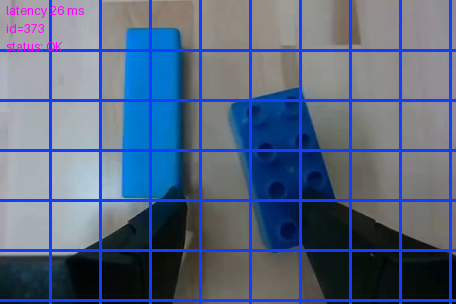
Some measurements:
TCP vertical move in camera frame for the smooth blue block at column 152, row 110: up
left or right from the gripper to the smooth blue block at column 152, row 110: left
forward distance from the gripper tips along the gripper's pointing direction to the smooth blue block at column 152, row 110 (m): 0.02
